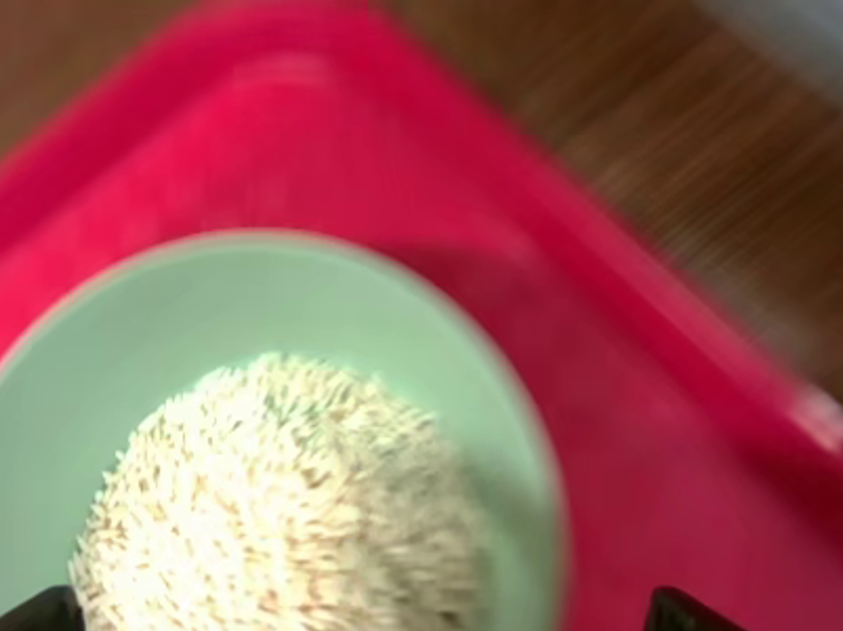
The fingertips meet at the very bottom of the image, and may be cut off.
how far ahead along the gripper direction is the rice
(in inches) Leave out the unit.
1.8
Would the hand remain short of the red serving tray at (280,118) following a 9 inches forward move along its axis? Answer yes or no.
No.
Relative to my gripper, is the rice on the left or the right?
left
In the wrist camera image, what side-to-side and up-down translation aligns the tool tip with the red serving tray? (in inches) Leave out the unit. Positive means right and down.
(-1.0, -2.1)
